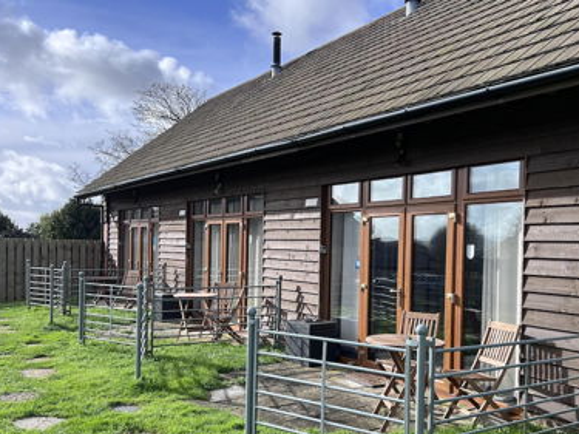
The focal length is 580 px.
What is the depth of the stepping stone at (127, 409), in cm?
552.5
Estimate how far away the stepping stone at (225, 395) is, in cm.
609.6
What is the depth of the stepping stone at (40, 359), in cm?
786.9
